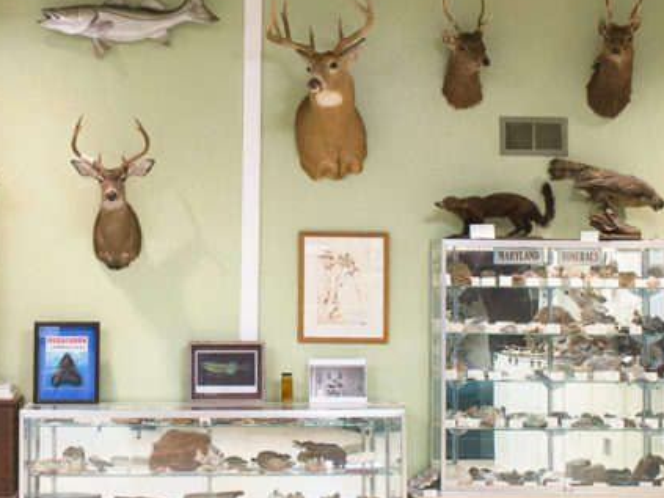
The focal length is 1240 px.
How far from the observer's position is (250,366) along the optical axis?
19.3ft

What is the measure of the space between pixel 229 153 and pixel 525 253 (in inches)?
58.5

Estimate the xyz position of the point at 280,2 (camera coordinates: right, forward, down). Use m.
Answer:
(-0.25, 6.03, -1.21)

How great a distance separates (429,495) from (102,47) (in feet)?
8.57

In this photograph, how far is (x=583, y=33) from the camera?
6.27 m

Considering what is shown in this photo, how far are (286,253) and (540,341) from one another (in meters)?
1.27

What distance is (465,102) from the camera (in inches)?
242

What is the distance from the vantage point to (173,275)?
5991mm

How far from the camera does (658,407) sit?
19.9 ft

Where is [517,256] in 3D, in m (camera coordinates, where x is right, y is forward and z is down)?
(0.87, 5.93, 0.03)

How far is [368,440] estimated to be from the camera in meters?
5.78

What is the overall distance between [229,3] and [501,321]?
79.1 inches

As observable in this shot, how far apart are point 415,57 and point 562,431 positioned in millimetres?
1924

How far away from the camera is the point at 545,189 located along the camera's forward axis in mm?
6152

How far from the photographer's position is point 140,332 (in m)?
5.97

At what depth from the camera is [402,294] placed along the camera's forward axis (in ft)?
20.2

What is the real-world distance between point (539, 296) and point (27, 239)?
8.06 ft

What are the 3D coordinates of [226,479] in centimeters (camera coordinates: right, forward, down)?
(-48, 568, 105)
